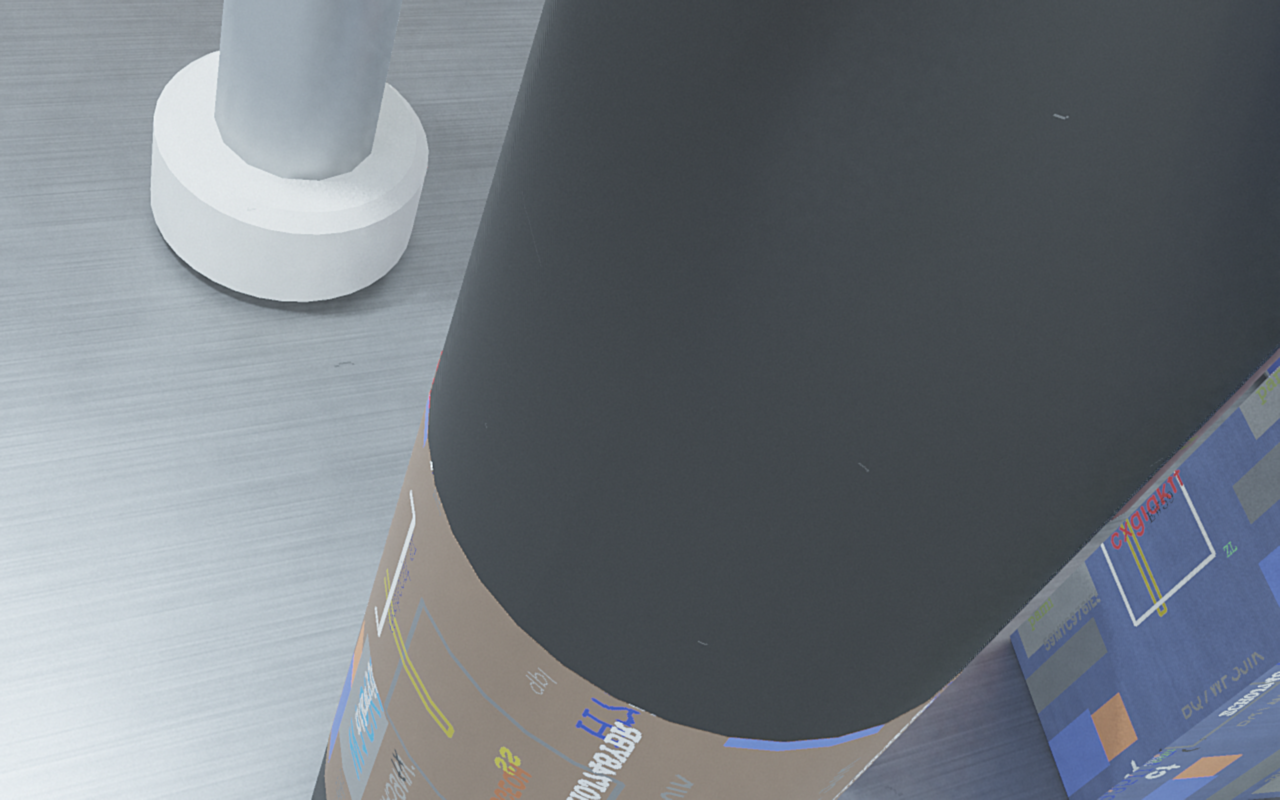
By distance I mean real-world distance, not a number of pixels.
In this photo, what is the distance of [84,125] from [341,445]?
0.128 m

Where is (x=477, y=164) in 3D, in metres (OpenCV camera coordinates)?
(-0.050, -0.073, 0.460)

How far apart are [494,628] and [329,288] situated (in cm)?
22.8

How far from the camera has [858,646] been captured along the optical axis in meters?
0.169

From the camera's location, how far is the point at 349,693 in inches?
10.26

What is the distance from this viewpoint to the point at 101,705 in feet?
1.065

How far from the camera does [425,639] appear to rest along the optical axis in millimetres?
212

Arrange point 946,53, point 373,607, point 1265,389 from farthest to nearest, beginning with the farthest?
point 1265,389 > point 373,607 > point 946,53

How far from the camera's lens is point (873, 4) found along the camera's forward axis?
121mm

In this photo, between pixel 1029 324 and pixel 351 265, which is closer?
pixel 1029 324

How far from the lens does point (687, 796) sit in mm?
201

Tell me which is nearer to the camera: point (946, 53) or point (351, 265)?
point (946, 53)

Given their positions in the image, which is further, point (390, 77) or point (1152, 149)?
point (390, 77)

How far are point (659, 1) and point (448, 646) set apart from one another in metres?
0.105

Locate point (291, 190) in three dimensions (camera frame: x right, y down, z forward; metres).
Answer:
(-0.090, -0.054, 0.384)

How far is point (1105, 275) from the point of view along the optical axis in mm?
126

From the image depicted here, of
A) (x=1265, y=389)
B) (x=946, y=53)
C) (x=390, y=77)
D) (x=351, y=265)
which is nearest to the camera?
(x=946, y=53)

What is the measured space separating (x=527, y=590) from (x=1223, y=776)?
262 mm

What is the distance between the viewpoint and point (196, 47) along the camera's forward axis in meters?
0.455

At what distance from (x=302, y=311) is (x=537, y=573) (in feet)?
0.804

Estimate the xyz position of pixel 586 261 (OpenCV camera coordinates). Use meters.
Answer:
(-0.005, -0.014, 0.147)

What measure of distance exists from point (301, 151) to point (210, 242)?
3.5cm

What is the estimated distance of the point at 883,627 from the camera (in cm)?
16.6
